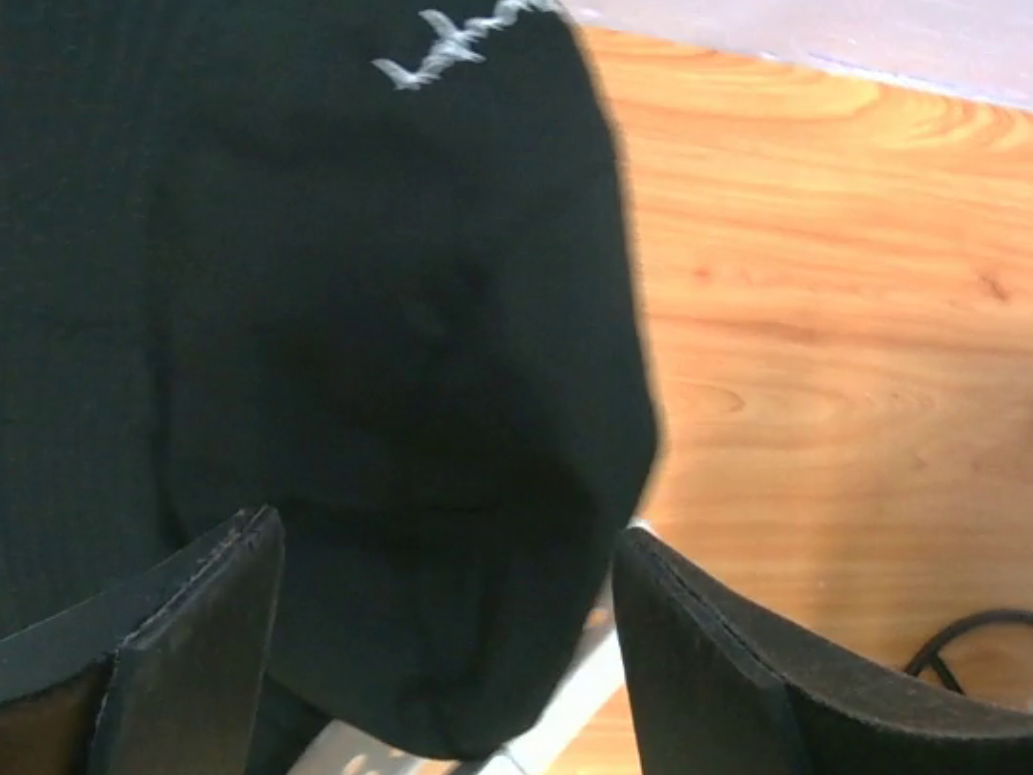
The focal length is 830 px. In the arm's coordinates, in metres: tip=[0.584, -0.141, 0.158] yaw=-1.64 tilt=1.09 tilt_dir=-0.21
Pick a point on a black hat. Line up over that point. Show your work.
Black hat: at (296, 294)
Where the gripper would land: (405, 550)
Offset right in the picture ≈ -0.028 m
Offset up in the picture ≈ 0.053 m
Picture right, in the arm's axes = (cos(yaw), sin(yaw)) = (cos(-1.64), sin(-1.64)) = (-0.069, -0.998)
Picture up, in the arm's axes = (-sin(yaw), cos(yaw)) = (0.998, -0.069)
Move = offset right × picture right + offset up × picture up = -0.028 × (-0.069, -0.998) + 0.053 × (0.998, -0.069) = (0.055, 0.024) m
Target = tip + move = (0.584, -0.141) + (0.055, 0.024) = (0.639, -0.117) m
Length of the move = √(0.055² + 0.024²) = 0.060 m
Lined up before moving (within 0.02 m)? 0.060 ≥ 0.02, so no
